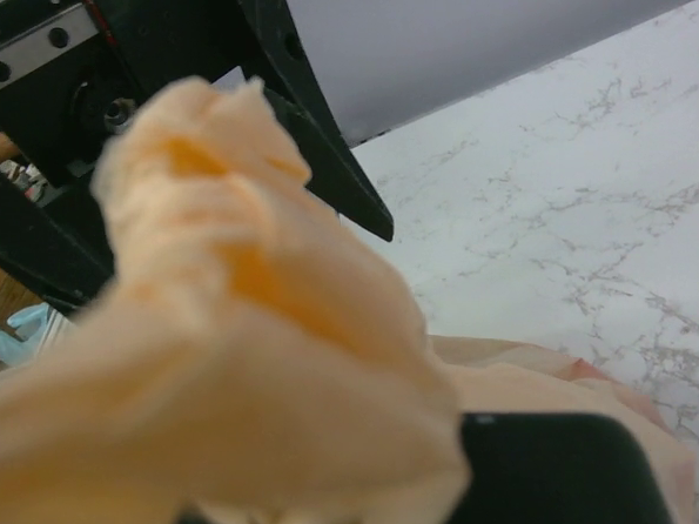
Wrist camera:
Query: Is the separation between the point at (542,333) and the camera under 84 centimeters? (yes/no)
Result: Yes.
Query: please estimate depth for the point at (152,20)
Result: 15.0 centimeters.
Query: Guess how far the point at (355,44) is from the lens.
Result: 63.6 centimeters.
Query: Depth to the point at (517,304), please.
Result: 43.5 centimeters.
